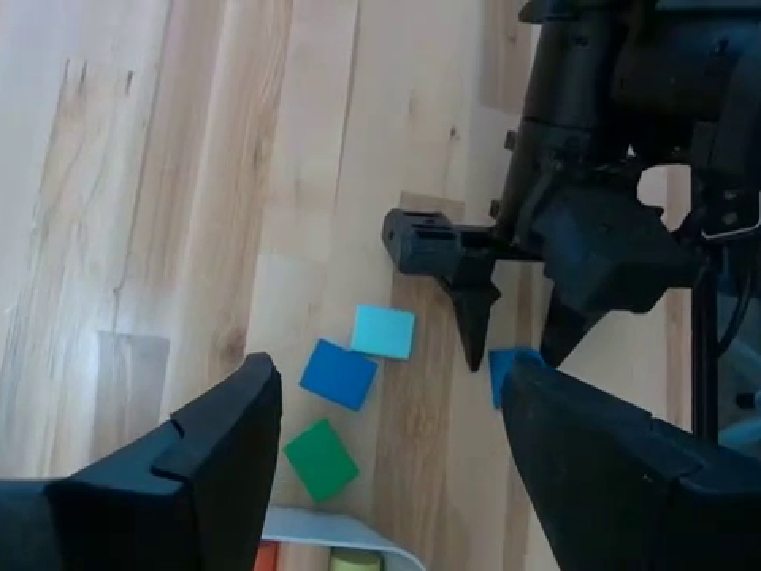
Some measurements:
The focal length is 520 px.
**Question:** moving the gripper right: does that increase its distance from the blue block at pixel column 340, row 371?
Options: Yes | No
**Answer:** Yes

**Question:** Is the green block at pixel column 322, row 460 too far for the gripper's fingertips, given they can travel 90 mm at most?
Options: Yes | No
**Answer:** Yes

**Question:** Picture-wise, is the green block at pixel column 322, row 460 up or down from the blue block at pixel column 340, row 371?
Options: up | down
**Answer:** down

